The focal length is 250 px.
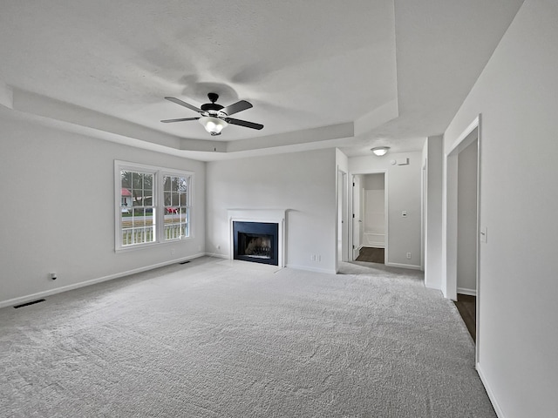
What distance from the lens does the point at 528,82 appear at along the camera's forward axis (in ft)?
4.42

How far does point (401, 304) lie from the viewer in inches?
138

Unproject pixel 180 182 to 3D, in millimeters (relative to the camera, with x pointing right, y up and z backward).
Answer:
(-2379, 645, -6176)

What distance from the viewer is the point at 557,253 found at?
1097 millimetres

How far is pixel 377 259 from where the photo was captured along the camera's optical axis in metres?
6.37

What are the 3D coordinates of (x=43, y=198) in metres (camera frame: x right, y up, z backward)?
(-3.48, 0.15, -3.76)

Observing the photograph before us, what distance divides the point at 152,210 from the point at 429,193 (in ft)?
17.4

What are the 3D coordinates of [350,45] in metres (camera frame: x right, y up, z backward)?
(0.61, 1.38, -2.16)

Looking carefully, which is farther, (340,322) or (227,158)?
(227,158)

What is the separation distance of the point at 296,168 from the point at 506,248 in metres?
4.08

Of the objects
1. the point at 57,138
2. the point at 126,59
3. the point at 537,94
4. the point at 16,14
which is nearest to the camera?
the point at 537,94

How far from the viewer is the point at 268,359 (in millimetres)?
2273

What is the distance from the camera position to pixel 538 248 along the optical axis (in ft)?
4.12

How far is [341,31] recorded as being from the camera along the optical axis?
198 centimetres

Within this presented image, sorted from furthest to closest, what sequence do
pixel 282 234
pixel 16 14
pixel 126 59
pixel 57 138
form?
pixel 282 234, pixel 57 138, pixel 126 59, pixel 16 14

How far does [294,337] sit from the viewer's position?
264cm

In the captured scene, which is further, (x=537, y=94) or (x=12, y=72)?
(x=12, y=72)

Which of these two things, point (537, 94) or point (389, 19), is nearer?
point (537, 94)

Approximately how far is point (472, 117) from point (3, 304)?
5.98m

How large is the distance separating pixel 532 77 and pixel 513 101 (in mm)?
242

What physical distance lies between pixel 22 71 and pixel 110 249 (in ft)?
9.74

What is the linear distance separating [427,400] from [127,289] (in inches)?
164

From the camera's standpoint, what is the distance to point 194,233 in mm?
6438
